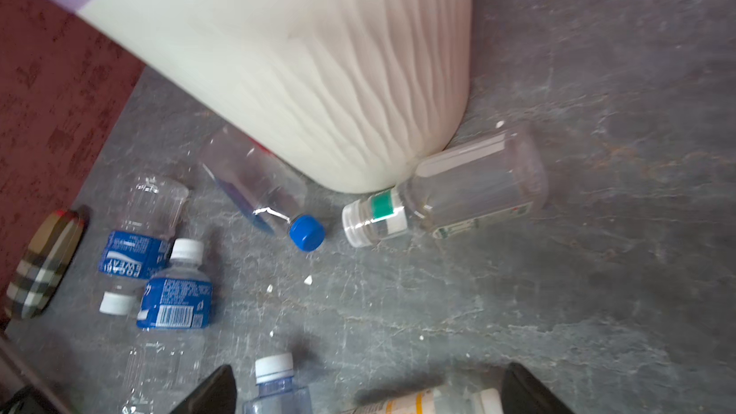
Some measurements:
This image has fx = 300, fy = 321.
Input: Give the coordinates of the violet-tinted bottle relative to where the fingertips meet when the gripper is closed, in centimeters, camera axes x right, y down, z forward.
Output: (-6.9, 9.5, 14.0)
